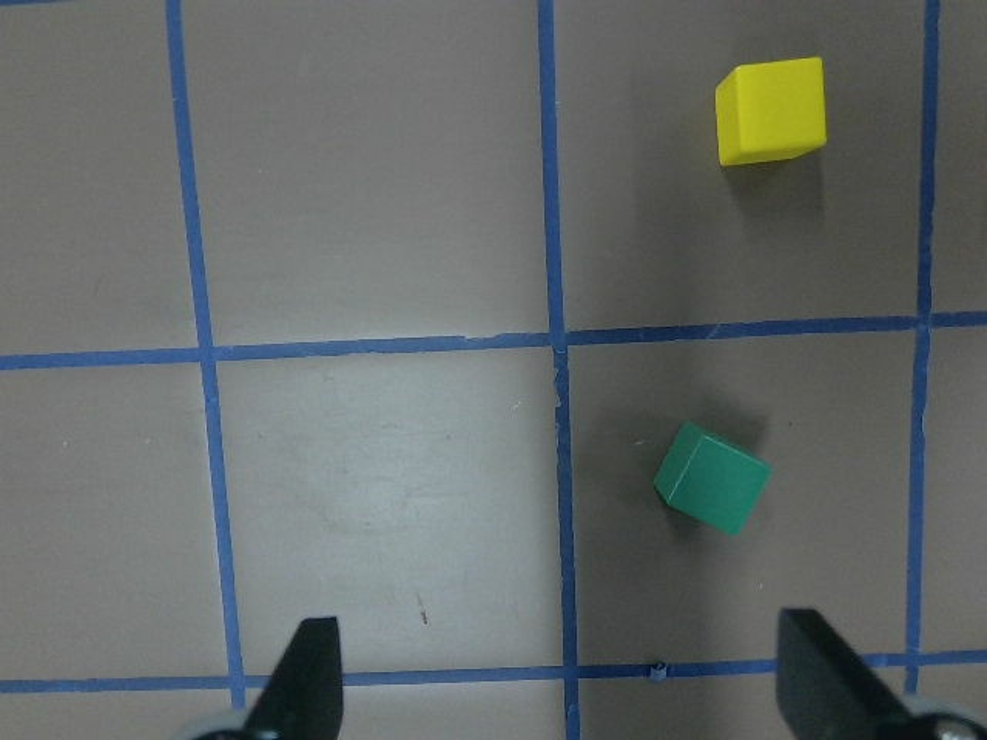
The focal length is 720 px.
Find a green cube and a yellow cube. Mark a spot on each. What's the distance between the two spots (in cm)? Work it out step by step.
Green cube: at (707, 478), depth ≈ 44.3 cm
Yellow cube: at (773, 100), depth ≈ 41.4 cm
Offset across the image ≈ 22.4 cm
Depth offset = 44.3 - 41.4 = 2.9 cm
Total distance = sqrt(offset across the image^2 + depth offset^2) = sqrt(22.4^2 + 2.9^2) = 22.6 cm
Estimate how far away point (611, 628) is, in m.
0.52
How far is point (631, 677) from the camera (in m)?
0.52
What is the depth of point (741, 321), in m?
0.48
